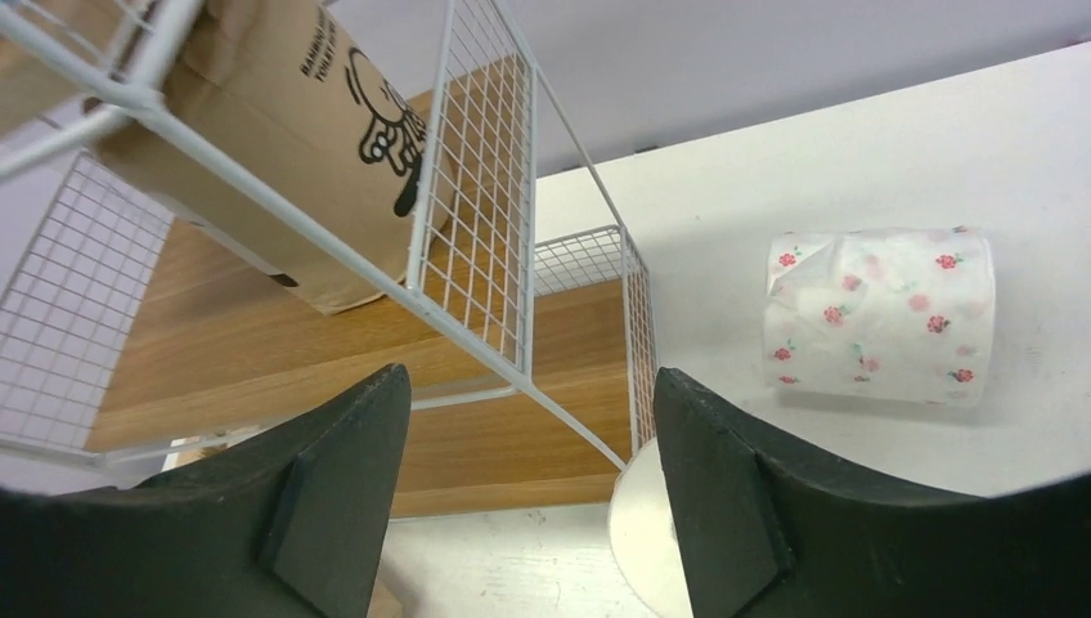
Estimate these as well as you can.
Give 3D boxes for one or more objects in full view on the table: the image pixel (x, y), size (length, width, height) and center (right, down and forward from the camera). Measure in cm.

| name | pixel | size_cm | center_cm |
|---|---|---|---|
| white floral paper towel roll | [899, 314] | [11.2, 8.7, 11.2] | [20.2, 1.4, 35.2] |

